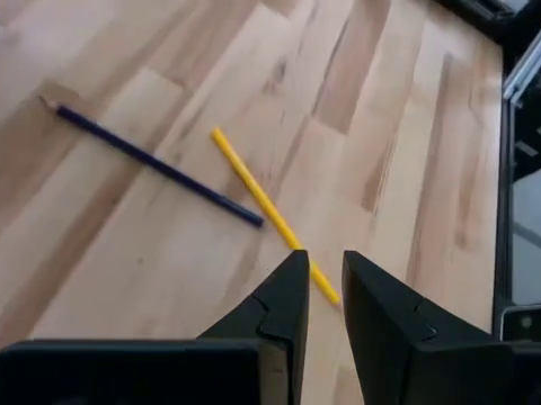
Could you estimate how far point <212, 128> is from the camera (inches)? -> I'd say 11.6 in.
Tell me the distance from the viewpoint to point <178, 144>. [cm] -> About 28.0 cm.
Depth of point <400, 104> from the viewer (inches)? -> Roughly 15.2 in.
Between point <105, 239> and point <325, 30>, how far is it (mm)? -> Just about 307 mm.
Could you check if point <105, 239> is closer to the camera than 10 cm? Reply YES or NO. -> NO
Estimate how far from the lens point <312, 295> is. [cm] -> Maybe 26.5 cm.
